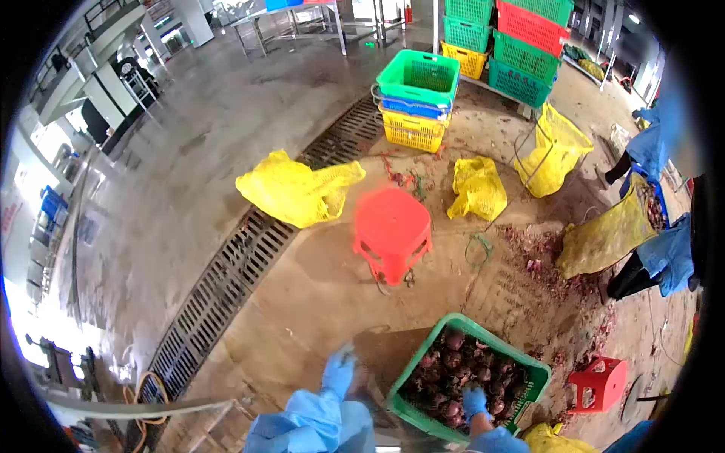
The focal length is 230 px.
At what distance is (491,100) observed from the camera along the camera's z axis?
4.940 feet

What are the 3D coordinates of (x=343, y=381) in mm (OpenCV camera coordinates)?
(-24, 349, 446)

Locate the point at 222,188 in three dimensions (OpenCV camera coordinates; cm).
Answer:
(-95.5, -28.8, 146.5)

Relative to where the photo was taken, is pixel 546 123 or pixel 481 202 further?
pixel 481 202

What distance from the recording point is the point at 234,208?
137.9cm

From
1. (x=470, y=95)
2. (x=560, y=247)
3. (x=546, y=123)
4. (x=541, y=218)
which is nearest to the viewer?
(x=546, y=123)

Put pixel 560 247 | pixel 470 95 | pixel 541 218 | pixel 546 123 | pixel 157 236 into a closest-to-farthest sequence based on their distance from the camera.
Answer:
pixel 546 123 < pixel 560 247 < pixel 541 218 < pixel 157 236 < pixel 470 95

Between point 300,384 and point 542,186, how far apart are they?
1.638 m

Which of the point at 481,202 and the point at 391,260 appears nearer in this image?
the point at 391,260

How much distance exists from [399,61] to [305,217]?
3.963 feet

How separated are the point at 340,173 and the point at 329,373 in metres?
0.824

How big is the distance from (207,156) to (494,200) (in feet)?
6.873

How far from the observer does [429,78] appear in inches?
50.09

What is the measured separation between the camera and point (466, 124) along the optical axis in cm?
138.5

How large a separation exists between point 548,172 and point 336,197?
3.550 ft

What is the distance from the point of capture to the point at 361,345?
925 millimetres

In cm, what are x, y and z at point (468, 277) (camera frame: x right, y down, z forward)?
(54.5, 23.7, 99.4)

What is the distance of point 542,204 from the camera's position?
3.353 feet

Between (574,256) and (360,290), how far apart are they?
1.153m

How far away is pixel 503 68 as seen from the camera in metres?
1.123

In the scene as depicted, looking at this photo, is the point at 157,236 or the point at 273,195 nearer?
the point at 273,195

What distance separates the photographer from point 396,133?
4.265 feet

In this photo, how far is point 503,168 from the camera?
3.905 ft
